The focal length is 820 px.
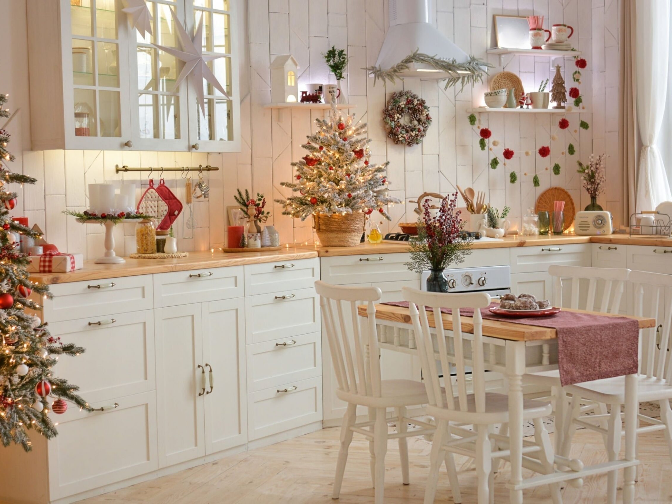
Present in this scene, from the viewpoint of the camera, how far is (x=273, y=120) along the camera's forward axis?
4636 mm

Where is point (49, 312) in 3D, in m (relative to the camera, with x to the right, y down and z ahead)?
(-1.10, 0.23, 3.14)

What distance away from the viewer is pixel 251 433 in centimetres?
394

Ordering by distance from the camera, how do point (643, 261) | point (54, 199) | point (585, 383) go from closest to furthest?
point (585, 383) → point (54, 199) → point (643, 261)

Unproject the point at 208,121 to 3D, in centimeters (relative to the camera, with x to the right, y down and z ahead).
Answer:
(-64, -66, 411)

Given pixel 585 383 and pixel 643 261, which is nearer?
pixel 585 383

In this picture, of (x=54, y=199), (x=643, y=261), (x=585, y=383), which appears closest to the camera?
(x=585, y=383)

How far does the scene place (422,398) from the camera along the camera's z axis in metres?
3.09

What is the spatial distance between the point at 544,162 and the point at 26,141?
335 cm

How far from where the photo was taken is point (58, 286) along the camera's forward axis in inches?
125

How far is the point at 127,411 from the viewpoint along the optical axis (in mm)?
3442

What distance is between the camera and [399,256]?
14.3ft

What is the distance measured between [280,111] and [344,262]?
1020 millimetres

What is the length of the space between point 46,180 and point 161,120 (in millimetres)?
597

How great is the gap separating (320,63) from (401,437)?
2428 mm

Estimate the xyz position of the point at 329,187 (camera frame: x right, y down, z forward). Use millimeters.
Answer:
(-33, -340, 4309)

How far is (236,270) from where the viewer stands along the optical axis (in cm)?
382

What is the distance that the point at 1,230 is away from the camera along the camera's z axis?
2851 mm

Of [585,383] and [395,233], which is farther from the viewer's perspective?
[395,233]

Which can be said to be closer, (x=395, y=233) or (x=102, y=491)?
(x=102, y=491)

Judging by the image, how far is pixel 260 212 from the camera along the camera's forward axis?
4.41m

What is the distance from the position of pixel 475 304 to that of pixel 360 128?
2.03m

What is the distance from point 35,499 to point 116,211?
1.26 metres
